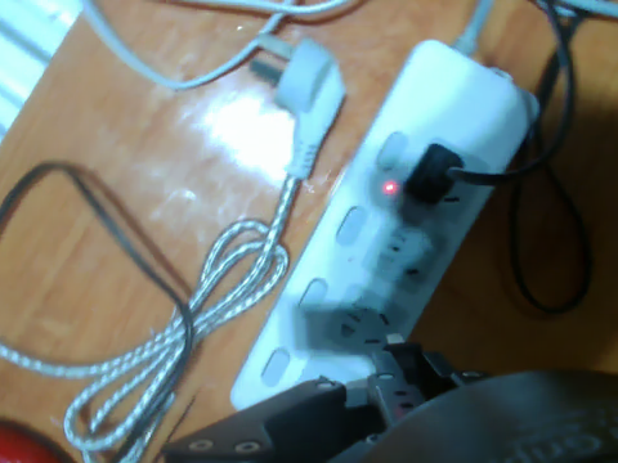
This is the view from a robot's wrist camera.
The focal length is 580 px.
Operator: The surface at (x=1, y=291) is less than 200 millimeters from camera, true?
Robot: Nope.
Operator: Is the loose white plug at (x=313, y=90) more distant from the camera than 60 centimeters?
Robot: Nope.
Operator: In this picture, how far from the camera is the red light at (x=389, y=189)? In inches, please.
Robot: Its depth is about 11.6 inches.
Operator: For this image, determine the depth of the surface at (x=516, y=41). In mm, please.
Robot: It's roughly 315 millimeters from the lens.
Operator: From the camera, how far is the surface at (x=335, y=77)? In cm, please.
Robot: Roughly 29.4 centimeters from the viewpoint.
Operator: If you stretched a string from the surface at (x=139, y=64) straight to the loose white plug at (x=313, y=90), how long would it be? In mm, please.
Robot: Roughly 97 millimeters.
